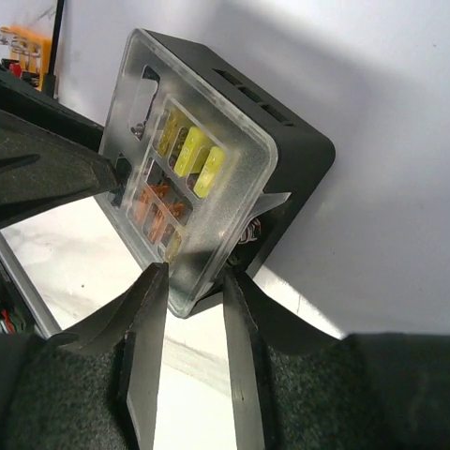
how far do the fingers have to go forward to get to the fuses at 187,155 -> Roughly 22 mm
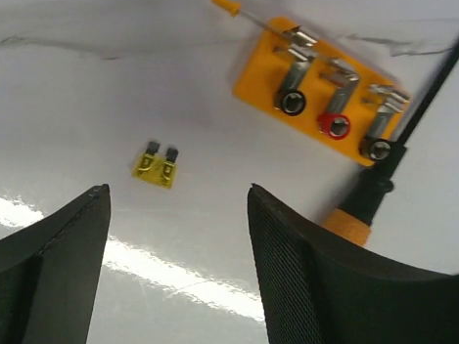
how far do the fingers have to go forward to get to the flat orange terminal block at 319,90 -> Roughly 45 mm
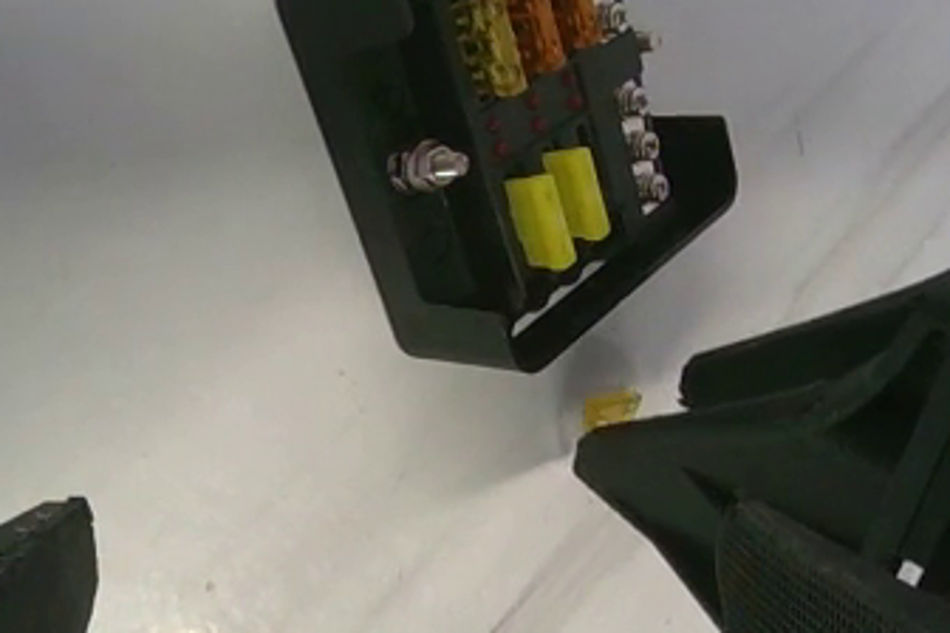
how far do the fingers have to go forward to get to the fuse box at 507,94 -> Roughly 91 mm
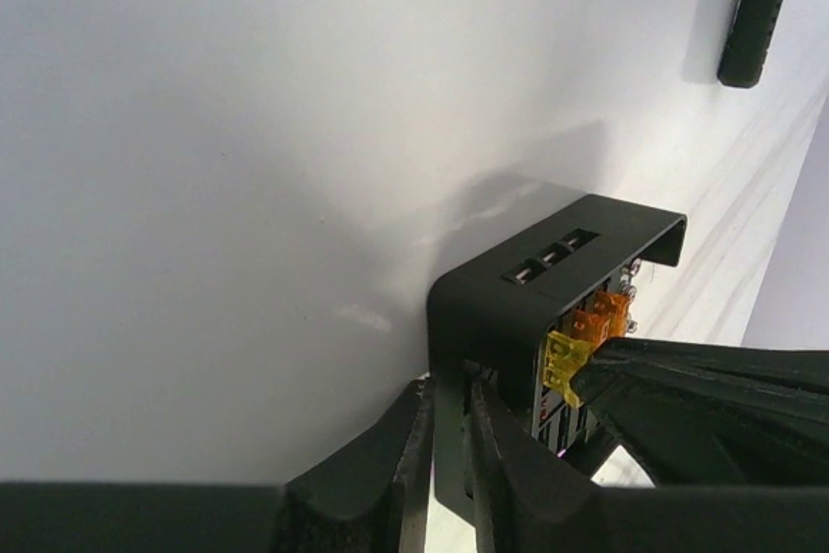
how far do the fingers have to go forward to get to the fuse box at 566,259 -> Roughly 22 mm
